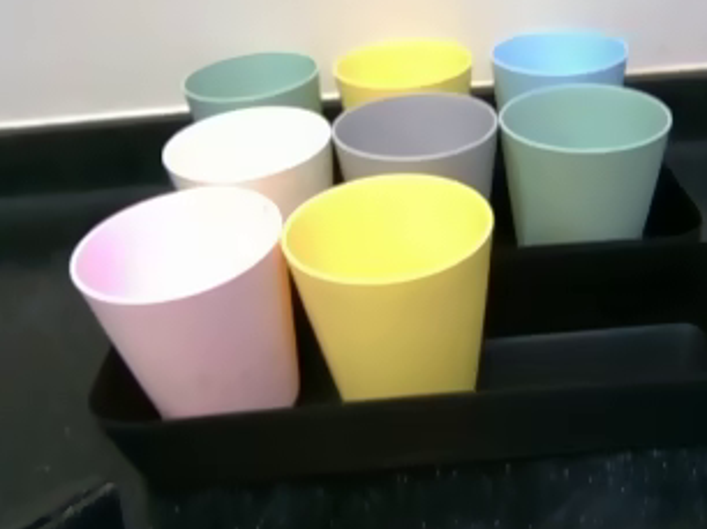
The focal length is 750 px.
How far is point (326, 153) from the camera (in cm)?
32.7
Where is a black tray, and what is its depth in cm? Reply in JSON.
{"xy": [638, 338], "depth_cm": 33.7}
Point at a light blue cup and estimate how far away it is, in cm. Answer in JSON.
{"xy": [567, 54], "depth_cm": 43.9}
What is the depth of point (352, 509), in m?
0.28
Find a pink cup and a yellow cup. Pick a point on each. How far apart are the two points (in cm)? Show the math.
Pink cup: at (176, 269), depth ≈ 29.9 cm
Yellow cup: at (389, 236), depth ≈ 30.2 cm
Offset across the image ≈ 8.6 cm
Depth offset = 30.2 - 29.9 = 0.3 cm
Straight-line distance = sqrt(offset across the image^2 + depth offset^2) = sqrt(8.6^2 + 0.3^2) = 8.6 cm
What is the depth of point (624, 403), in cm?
26.6
